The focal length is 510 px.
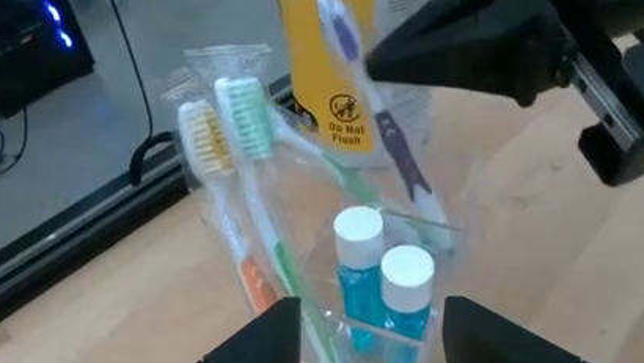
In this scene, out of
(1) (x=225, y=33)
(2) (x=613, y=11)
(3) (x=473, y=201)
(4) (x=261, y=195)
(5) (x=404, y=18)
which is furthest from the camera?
(1) (x=225, y=33)

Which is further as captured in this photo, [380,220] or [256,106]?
[380,220]

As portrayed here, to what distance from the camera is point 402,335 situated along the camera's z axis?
21.9cm

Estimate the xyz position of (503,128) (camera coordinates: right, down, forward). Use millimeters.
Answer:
(152, -44, 431)

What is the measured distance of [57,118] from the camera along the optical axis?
2.10 metres

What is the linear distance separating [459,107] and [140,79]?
2.05 metres

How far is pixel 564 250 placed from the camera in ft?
1.08

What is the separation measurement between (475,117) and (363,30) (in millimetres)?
165

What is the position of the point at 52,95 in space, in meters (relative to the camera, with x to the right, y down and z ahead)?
(-1.175, -0.373, 2.247)

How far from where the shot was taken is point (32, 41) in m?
2.16

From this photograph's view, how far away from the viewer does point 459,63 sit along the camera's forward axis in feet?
0.78

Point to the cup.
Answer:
(369, 337)

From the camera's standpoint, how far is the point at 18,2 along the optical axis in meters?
2.07

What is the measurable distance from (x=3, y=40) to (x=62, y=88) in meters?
0.29

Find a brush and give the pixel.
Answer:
(369, 87)

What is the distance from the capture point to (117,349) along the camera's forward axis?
11.79 inches

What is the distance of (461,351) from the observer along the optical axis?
0.304ft

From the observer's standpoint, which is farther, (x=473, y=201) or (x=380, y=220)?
(x=473, y=201)

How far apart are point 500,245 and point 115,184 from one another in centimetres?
163.1
